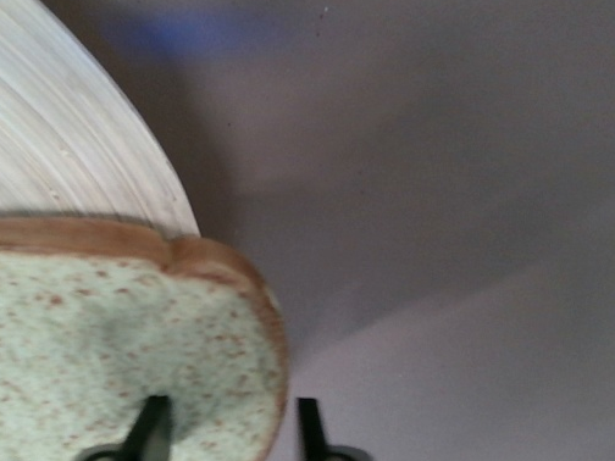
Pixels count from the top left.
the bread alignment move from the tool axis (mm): left 60 and up 39
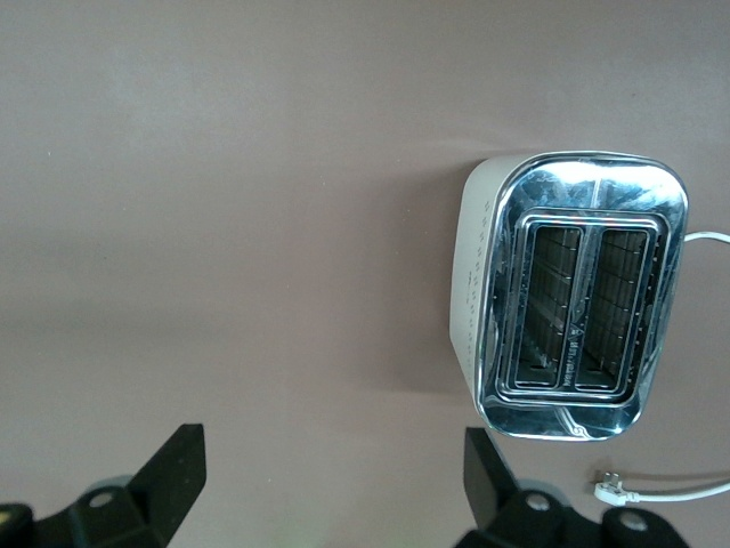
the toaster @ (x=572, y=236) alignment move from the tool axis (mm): right 179 and up 68
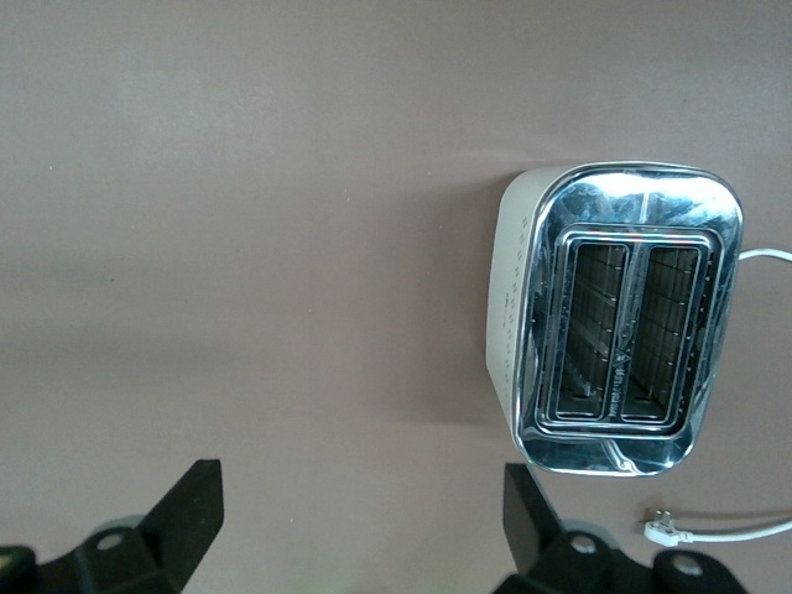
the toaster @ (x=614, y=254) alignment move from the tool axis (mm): right 175 and up 70
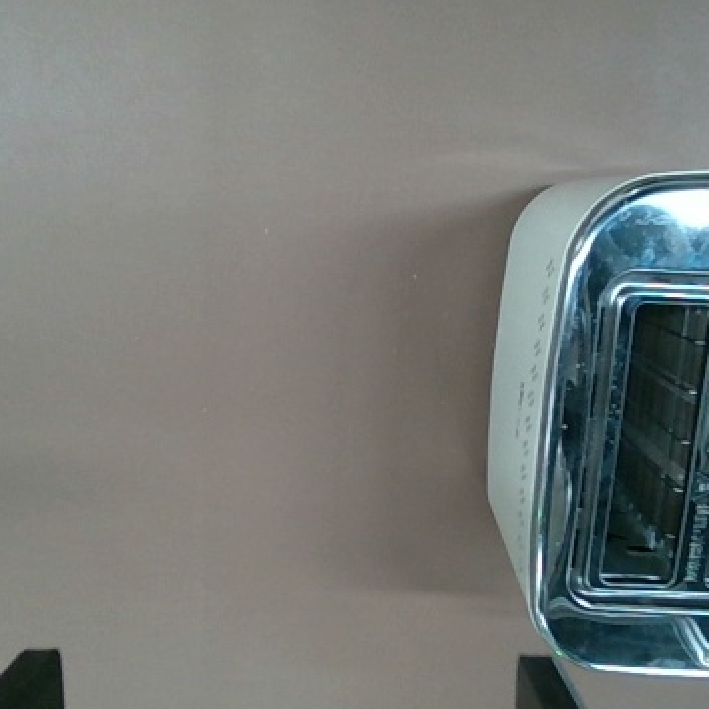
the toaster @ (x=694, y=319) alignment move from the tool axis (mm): right 175 and up 70
